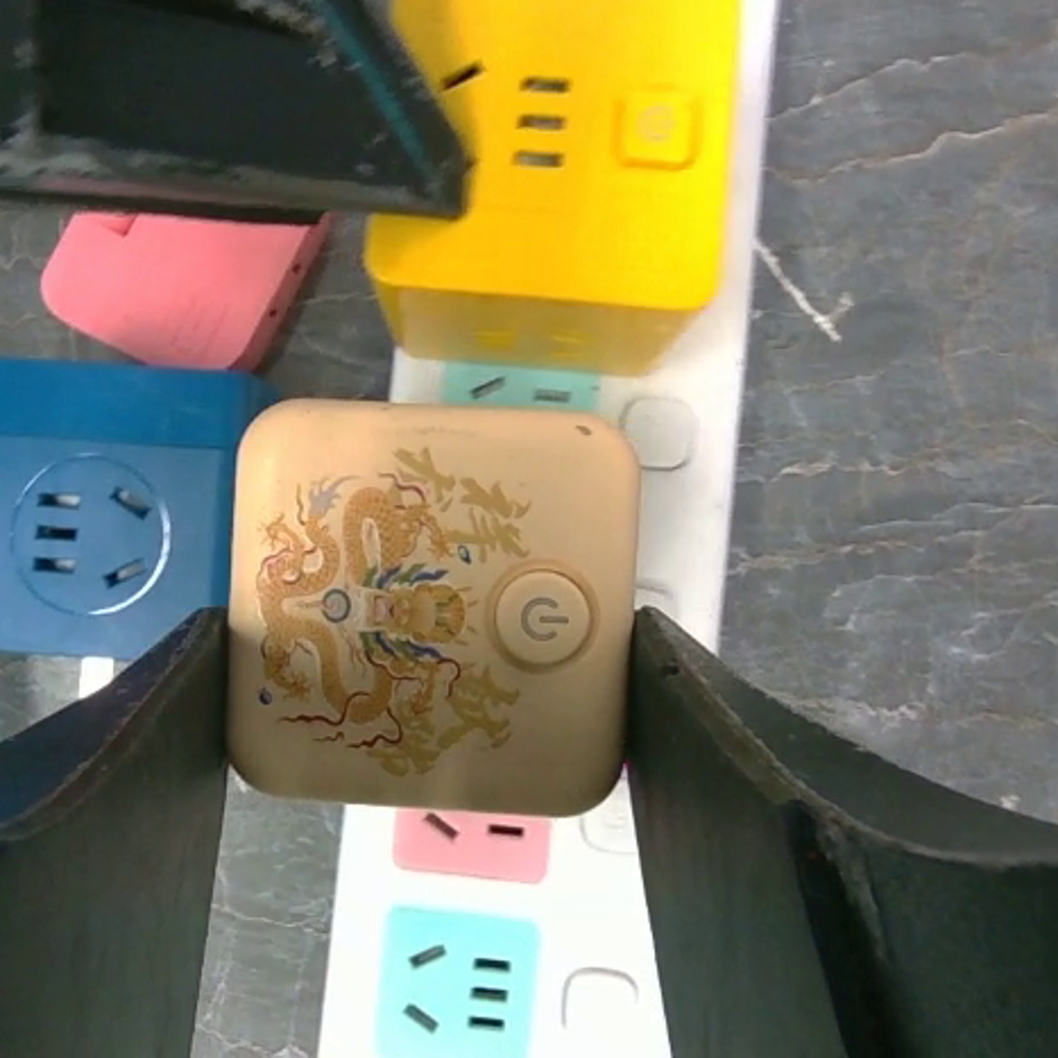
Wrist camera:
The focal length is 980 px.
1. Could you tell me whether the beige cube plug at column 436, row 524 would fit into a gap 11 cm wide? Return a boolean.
True
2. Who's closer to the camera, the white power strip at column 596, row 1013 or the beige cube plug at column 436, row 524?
beige cube plug
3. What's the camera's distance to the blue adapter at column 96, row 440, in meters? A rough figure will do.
0.19
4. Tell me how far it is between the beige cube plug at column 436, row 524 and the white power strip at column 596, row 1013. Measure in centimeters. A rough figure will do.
14
